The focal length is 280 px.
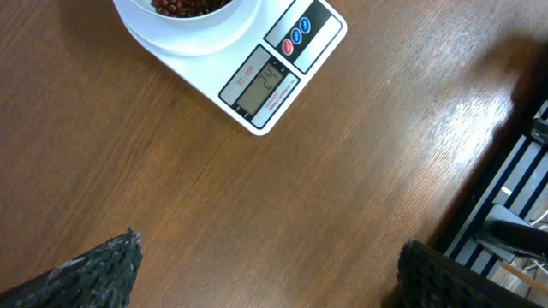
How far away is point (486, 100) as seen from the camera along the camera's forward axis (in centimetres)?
31.5

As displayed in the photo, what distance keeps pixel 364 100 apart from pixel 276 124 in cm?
10.1

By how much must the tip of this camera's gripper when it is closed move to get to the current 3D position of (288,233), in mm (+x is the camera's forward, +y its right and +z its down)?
(206, 16, 51)

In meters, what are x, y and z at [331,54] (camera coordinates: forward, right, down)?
(0.304, 0.063, -0.110)

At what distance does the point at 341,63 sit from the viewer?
1.000ft

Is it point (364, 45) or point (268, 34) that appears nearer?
point (268, 34)

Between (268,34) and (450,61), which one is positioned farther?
(450,61)

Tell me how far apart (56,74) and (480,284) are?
37.3cm

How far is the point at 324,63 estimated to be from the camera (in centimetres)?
30.3

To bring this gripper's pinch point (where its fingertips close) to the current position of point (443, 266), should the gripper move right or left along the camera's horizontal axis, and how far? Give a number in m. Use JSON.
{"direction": "right", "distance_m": 0.048}

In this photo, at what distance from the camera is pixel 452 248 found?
0.968 ft

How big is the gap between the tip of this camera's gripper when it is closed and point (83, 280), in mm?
54

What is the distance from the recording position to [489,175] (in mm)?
305

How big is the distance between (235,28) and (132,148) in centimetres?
16.2

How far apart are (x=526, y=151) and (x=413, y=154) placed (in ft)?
0.396

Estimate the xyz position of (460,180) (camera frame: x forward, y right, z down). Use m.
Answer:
(0.313, 0.211, 0.030)

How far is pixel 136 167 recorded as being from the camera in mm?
291

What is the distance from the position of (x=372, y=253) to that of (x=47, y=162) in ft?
1.182

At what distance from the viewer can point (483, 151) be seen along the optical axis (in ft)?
1.034

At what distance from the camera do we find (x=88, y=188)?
28.8cm

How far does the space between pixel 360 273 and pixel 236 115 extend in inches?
8.58

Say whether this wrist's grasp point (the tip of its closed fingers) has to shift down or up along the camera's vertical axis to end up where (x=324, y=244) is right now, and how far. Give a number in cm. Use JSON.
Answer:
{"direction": "down", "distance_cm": 6.4}

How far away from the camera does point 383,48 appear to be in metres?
0.308

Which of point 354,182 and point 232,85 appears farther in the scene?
point 354,182

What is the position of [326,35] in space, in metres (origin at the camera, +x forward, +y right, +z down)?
(0.288, 0.054, -0.124)
